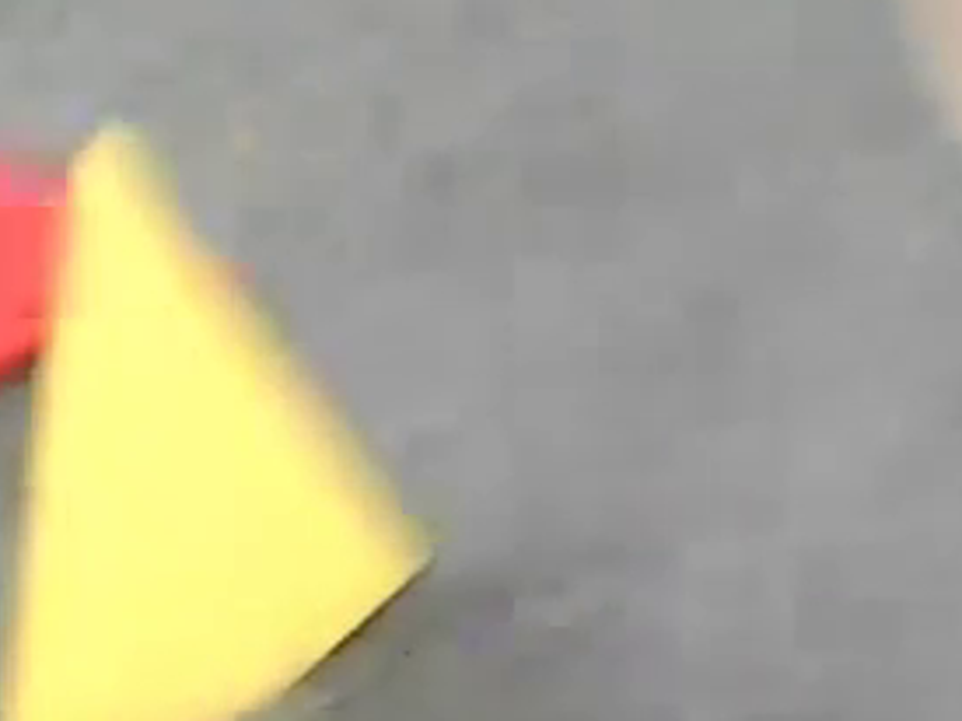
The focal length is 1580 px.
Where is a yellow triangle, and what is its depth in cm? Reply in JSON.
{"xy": [211, 526], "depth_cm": 18.9}
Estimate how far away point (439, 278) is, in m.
0.22
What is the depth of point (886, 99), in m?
0.26
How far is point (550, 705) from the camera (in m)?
0.20
